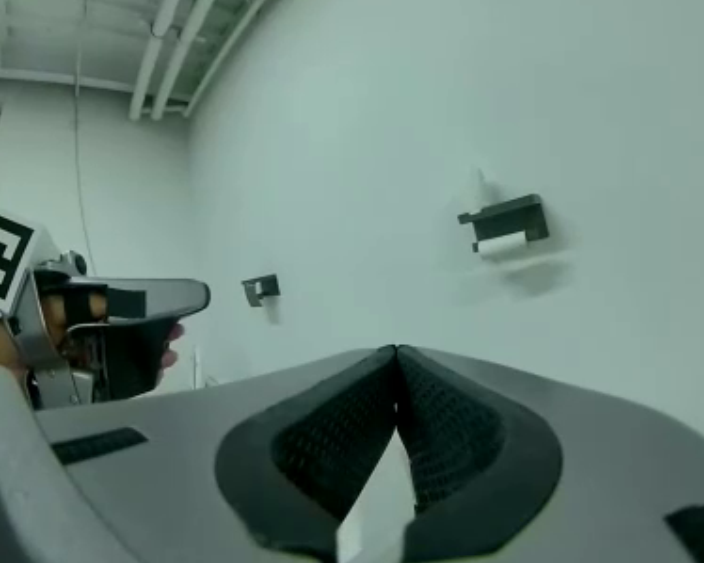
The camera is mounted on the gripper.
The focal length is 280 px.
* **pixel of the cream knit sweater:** No cream knit sweater in this image
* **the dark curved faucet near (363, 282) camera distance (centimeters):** Not found
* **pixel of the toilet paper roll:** (501, 241)
